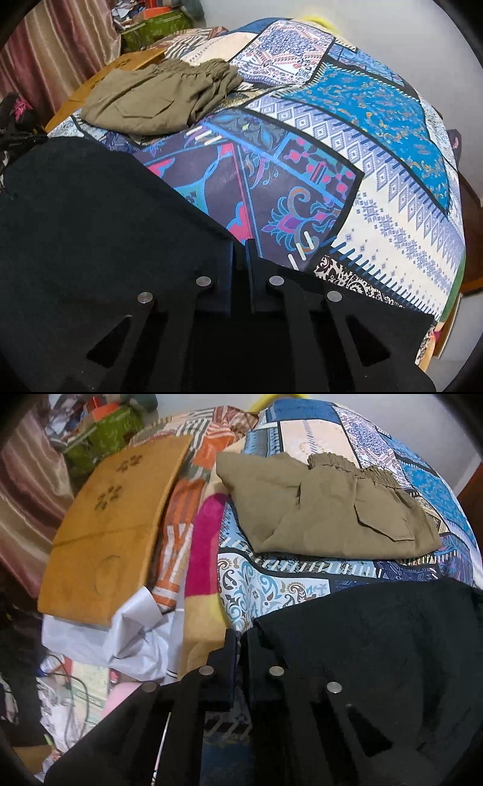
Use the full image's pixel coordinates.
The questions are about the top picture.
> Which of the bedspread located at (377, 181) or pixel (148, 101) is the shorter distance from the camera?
The bedspread located at (377, 181).
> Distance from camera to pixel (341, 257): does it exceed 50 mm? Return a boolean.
True
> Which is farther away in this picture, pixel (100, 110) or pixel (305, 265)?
Pixel (100, 110).
